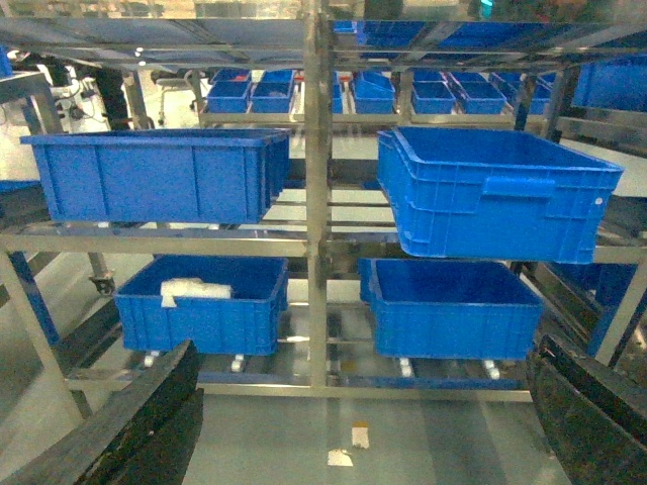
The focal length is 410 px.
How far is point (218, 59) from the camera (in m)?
1.018
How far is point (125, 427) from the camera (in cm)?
7.0
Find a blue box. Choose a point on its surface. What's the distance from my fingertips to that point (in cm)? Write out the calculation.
Where the fingertips would meet: pixel (369, 344), depth ≈ 10.0 cm
Blue box: pixel (439, 308), depth ≈ 103.2 cm
Ahead = object depth - fingertip depth = 103.2 - 10.0 = 93.2 cm
Right of the fingertips ≈ 25.8 cm
Down from the fingertips ≈ 12.1 cm
Straight-line distance = √(ahead² + right² + down²) = √(93.2² + 25.8² + 12.1²) = 97.5 cm
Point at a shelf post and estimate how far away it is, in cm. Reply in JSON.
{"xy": [317, 61], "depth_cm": 66.2}
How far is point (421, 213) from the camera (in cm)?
65.5
